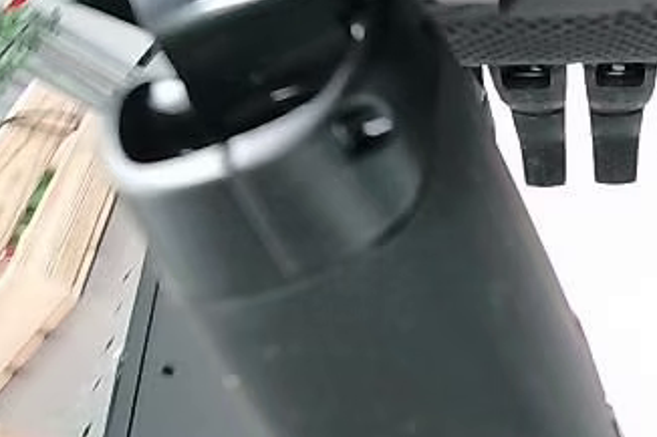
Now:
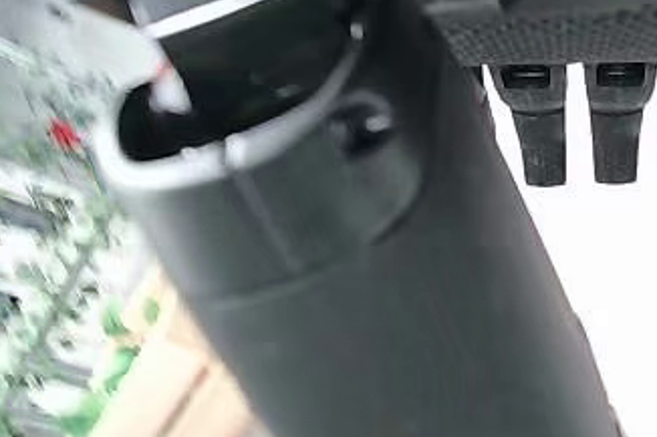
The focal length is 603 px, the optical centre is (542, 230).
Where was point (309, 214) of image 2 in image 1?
on the gripper
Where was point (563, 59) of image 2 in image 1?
on the gripper
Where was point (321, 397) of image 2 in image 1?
on the gripper
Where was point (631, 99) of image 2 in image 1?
on the gripper
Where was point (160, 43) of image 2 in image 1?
on the gripper
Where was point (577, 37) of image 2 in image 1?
on the gripper
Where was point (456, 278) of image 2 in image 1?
on the gripper
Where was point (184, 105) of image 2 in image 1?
on the gripper
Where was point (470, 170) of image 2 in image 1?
on the gripper
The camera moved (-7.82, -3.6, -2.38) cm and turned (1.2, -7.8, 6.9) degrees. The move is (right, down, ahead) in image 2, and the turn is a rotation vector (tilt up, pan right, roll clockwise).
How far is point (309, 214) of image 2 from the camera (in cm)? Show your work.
Same point in image 1: it moves with the camera, so can't triangulate
Depth by eye ≈ 5.4 cm
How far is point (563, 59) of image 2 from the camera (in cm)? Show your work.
Same point in image 1: it moves with the camera, so can't triangulate
Depth by eye ≈ 9.2 cm
